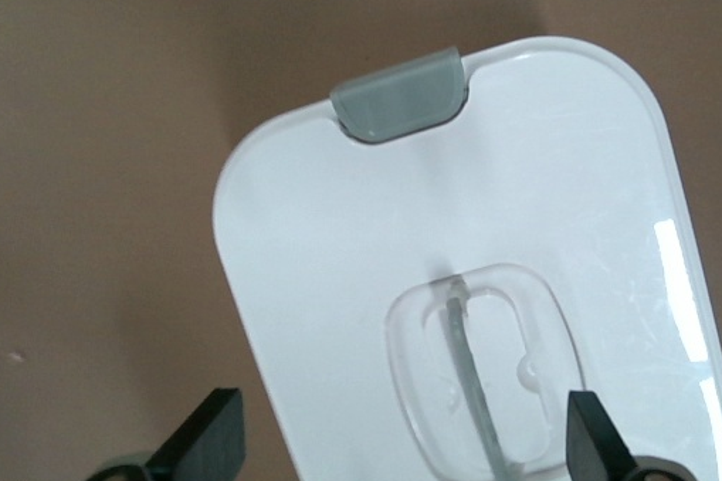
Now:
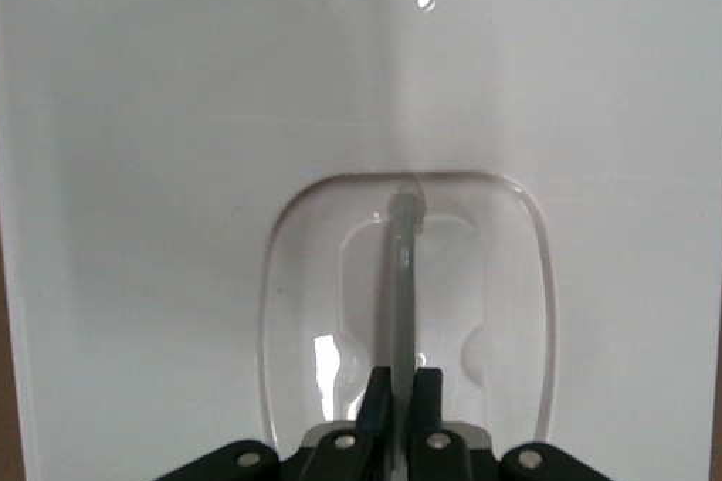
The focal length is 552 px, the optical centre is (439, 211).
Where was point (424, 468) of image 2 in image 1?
on the gripper
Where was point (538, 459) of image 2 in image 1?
on the gripper
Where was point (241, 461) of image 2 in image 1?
on the gripper
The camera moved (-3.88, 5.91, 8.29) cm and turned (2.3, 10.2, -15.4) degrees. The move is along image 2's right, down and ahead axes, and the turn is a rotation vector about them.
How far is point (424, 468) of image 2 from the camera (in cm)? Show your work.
Same point in image 1: it moves with the camera, so can't triangulate
Estimated depth ≈ 10.8 cm
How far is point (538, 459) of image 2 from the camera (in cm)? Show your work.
Same point in image 1: it moves with the camera, so can't triangulate
Estimated depth ≈ 11.0 cm
